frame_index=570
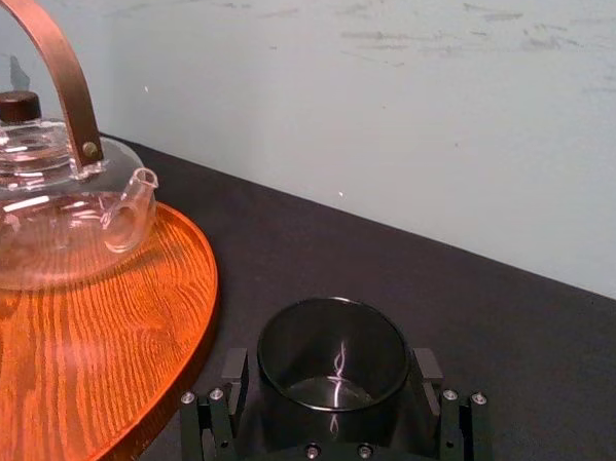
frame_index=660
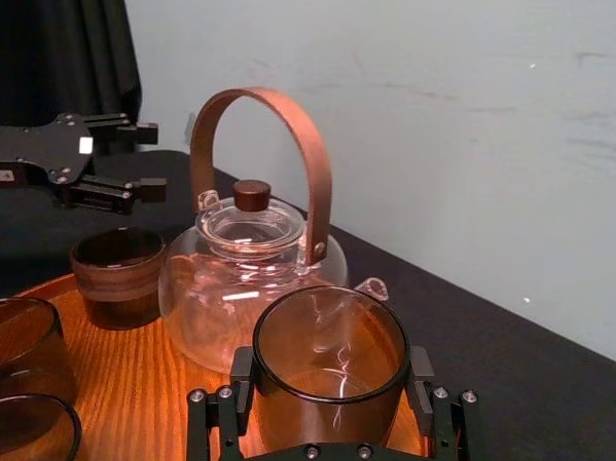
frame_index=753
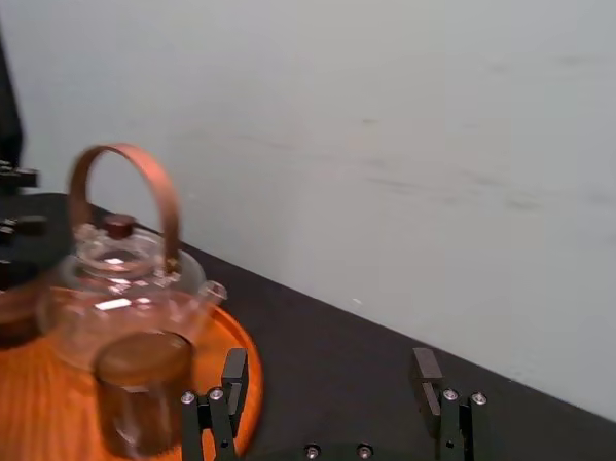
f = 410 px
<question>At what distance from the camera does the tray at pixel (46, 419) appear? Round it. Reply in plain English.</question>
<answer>The depth of the tray at pixel (46, 419) is 12in.</answer>
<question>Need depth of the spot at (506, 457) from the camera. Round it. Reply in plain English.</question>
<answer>The photo places the spot at (506, 457) at a depth of 12in.</answer>
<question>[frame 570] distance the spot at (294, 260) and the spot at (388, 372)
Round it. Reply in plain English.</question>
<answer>The Euclidean distance from the spot at (294, 260) to the spot at (388, 372) measures 7in.</answer>
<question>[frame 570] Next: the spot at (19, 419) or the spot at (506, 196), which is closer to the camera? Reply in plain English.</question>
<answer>Depth-wise, of the spot at (19, 419) and the spot at (506, 196), the nearer is the spot at (19, 419).</answer>
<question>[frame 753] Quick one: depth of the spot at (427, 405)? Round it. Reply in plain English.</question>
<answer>The spot at (427, 405) has a depth from the camera of 6in.</answer>
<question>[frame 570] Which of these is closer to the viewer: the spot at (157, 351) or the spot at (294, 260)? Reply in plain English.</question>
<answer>Measured from the camera, the closer of the spot at (157, 351) and the spot at (294, 260) is the spot at (157, 351).</answer>
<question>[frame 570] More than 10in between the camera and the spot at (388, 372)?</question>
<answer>no</answer>
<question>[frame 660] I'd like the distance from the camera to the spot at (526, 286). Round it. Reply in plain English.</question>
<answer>The spot at (526, 286) appears at a camera distance of 15in.</answer>
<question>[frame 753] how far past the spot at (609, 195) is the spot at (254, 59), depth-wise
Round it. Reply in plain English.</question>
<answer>The spot at (254, 59) sits deeper in the scene than the spot at (609, 195), by 7in.</answer>
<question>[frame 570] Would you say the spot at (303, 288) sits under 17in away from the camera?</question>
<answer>yes</answer>
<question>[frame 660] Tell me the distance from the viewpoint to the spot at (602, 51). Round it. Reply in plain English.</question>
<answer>In camera coordinates, the spot at (602, 51) has a depth of 11in.</answer>
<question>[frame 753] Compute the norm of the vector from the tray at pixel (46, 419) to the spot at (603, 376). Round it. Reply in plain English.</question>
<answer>As the crow flies, the tray at pixel (46, 419) to the spot at (603, 376) is 18in.</answer>
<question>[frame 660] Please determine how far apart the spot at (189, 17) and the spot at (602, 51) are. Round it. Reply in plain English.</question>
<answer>Going straight from the spot at (189, 17) to the spot at (602, 51) covers 24in.</answer>
